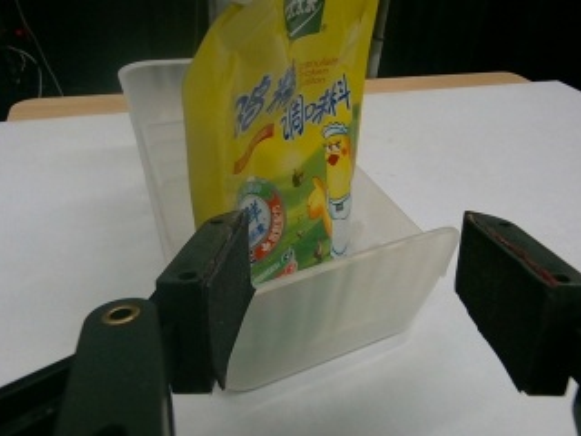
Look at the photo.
camera range to point column 433, row 51: 65.0 in
depth at point column 507, row 298: 3.1 in
point column 318, row 120 z-depth: 8.0 in
camera-to-point column 296, row 142 distance: 7.5 in
which farther point column 373, row 416 or point column 482, row 88: point column 482, row 88
camera depth of point column 115, row 151: 14.7 in
